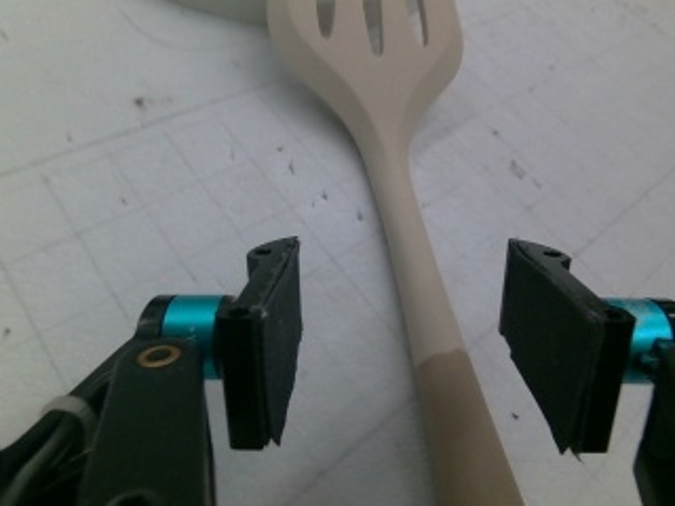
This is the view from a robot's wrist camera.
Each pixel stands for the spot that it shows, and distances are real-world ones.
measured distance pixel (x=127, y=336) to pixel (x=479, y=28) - 22.2 cm
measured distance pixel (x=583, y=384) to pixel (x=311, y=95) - 15.3 cm
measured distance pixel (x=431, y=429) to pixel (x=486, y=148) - 12.0 cm
